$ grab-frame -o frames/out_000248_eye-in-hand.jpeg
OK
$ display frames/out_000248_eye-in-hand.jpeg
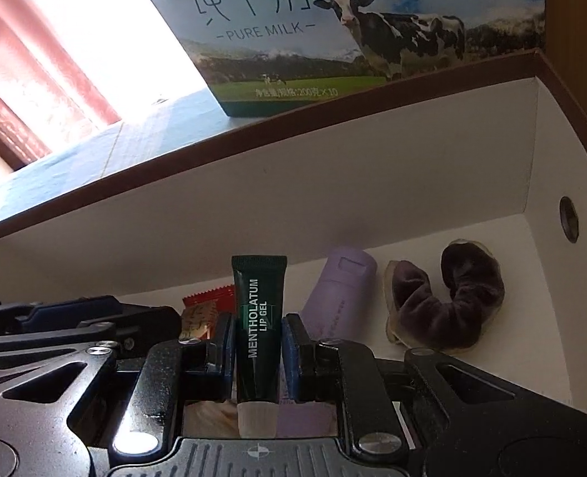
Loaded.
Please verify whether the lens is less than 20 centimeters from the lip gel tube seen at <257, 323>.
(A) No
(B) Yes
B
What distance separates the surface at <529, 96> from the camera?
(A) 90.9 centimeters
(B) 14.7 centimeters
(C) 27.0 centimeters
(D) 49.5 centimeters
B
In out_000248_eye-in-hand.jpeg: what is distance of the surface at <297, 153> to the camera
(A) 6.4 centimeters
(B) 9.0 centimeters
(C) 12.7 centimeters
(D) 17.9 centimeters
D
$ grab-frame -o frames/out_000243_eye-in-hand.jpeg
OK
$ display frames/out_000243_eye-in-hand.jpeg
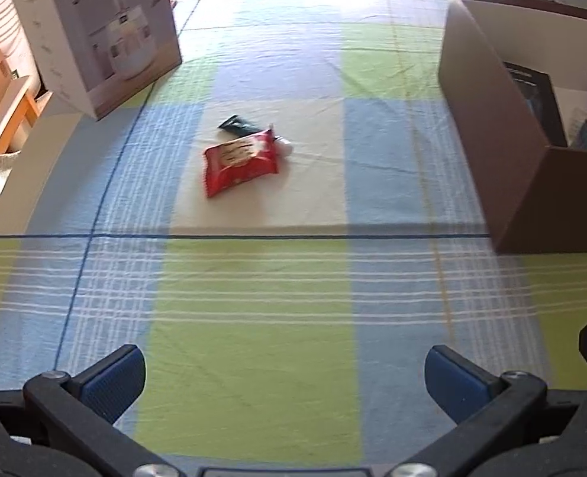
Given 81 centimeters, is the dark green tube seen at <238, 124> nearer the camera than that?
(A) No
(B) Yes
B
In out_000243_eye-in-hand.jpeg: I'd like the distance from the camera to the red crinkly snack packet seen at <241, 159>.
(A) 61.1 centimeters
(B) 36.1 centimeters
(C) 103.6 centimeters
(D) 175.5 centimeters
B
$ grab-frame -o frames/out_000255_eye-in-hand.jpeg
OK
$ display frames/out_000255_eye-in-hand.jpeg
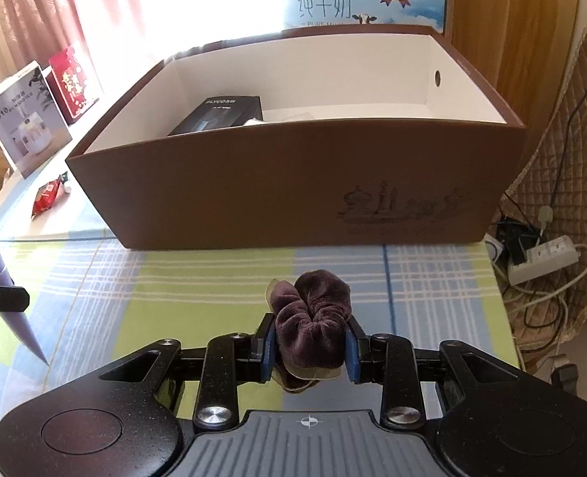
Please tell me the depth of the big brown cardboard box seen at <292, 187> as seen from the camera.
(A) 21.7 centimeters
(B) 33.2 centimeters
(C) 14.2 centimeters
A
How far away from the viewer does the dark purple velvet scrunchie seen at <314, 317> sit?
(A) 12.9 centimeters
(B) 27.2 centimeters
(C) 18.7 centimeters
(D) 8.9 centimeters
A
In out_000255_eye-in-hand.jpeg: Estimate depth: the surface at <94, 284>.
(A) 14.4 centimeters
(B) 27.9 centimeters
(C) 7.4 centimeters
B
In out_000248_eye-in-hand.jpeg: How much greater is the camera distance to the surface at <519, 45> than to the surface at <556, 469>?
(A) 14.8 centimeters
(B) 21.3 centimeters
A
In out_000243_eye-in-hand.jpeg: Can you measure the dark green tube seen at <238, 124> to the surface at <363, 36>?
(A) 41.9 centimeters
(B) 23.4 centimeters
B
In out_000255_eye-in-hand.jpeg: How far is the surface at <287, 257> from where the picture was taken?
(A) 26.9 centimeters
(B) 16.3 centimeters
A
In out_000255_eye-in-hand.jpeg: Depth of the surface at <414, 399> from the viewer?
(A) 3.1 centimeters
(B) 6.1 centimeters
B
